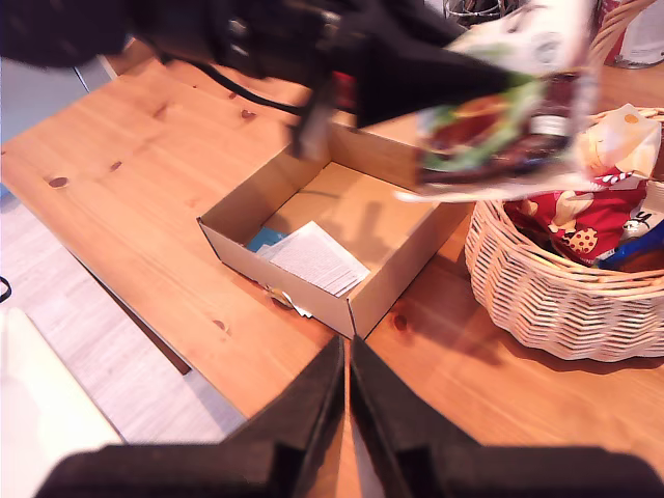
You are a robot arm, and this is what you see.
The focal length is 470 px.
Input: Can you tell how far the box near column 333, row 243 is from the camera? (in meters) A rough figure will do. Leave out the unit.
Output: 0.50
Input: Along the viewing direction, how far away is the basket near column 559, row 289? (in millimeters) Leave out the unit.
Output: 310
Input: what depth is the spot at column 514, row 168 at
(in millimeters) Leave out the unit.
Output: 246
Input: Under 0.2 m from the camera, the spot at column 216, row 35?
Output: No
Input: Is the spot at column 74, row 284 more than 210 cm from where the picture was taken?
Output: No
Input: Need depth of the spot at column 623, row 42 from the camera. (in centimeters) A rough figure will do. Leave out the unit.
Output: 61
